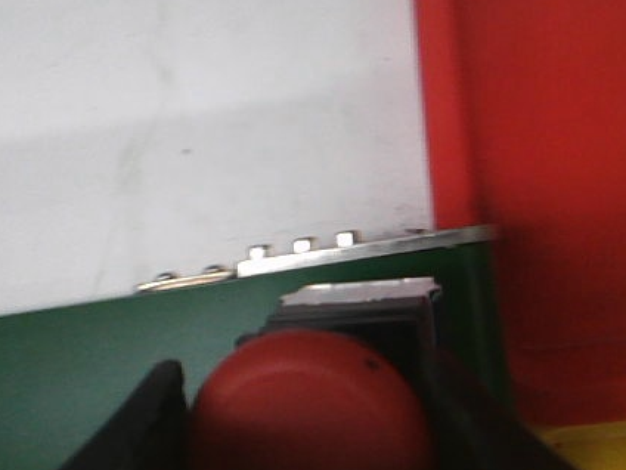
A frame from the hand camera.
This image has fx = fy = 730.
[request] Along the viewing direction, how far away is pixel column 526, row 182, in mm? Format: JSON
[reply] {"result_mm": 285}
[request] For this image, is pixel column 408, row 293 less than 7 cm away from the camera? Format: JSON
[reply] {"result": false}
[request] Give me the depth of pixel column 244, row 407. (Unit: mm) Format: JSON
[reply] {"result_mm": 94}
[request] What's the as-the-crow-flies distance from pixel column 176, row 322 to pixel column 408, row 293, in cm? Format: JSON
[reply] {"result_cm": 10.6}
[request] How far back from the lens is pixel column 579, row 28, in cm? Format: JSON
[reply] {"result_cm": 29.2}
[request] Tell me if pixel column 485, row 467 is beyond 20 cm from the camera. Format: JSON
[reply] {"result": false}
